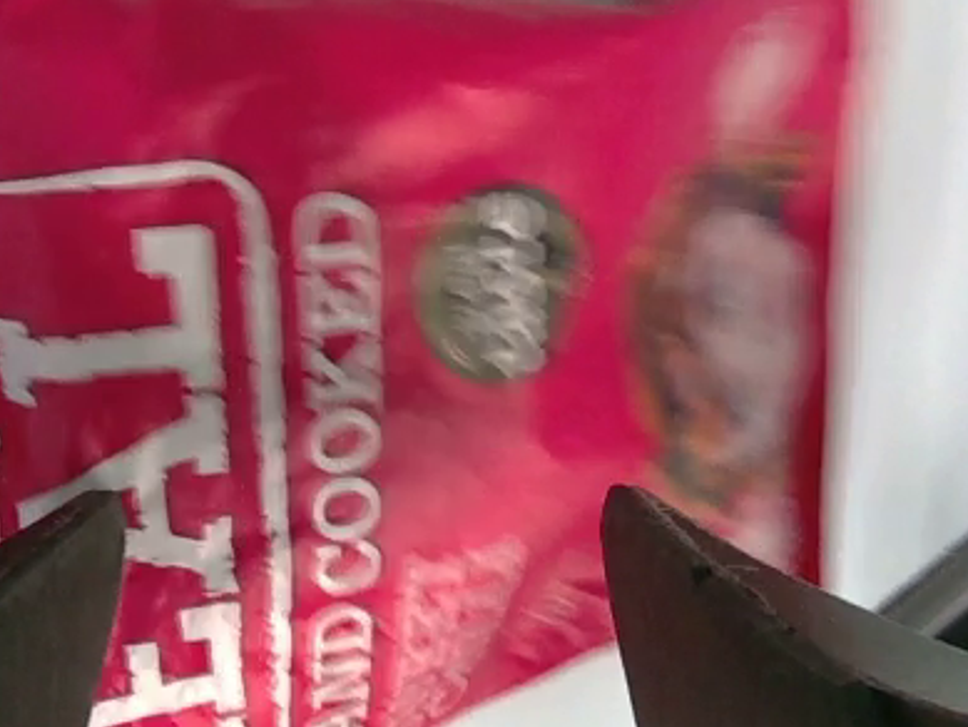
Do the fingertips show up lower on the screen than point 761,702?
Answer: No.
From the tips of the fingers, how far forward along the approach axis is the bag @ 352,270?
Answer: That'd be 2.9 centimeters.
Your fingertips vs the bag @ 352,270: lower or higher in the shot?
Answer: In the shot, the fingertips appear lower than the bag @ 352,270.
